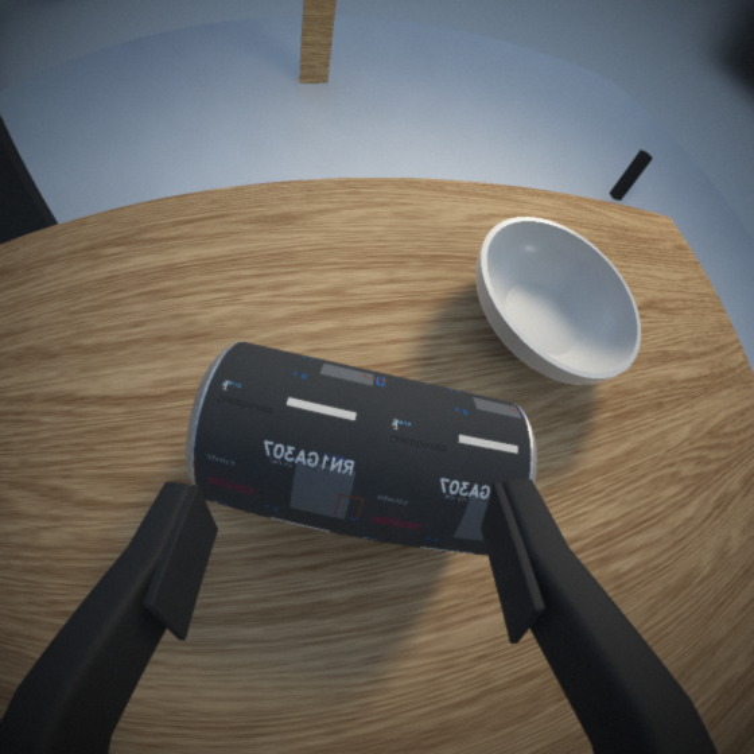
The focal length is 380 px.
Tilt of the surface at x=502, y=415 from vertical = 57°
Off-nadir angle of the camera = 25°
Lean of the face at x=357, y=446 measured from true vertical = 81°
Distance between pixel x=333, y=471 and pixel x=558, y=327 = 18.5 centimetres
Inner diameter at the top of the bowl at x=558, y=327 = 11.0 centimetres
